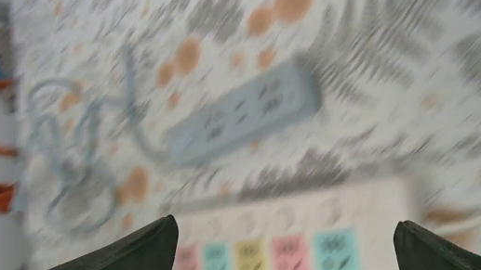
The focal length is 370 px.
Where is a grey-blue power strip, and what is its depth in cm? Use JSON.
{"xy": [241, 114], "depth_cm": 32.9}
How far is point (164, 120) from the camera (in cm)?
43.7
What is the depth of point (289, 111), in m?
0.305
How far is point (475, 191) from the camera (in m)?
0.244
